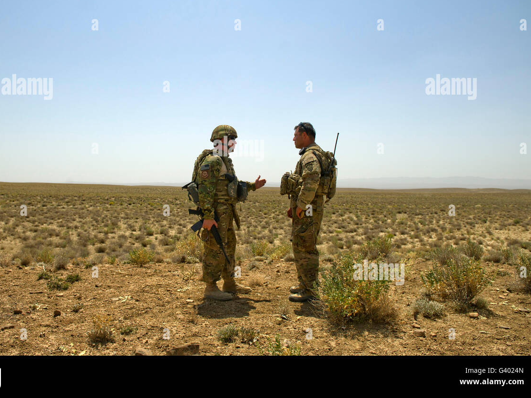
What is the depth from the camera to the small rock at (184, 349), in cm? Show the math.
Edge pixels: (166, 351), (199, 349)
Physical span parallel to the image plane ≈ 32.3 cm
Span in the image = √((199 − 166)² + (351 − 349)²) = 33 px
Focal length ≈ 310 px
Distance from the camera = focal length × physical span / span in the image = 310 × 32.3 / 33 = 303.4 cm
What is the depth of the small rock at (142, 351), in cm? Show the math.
Edge pixels: (132, 352), (152, 353)
Physical span parallel to the image plane ≈ 19.1 cm
Span in the image = √((152 − 132)² + (353 − 352)²) = 20 px
Distance from the camera = focal length × physical span / span in the image = 310 × 19.1 / 20 = 296.1 cm
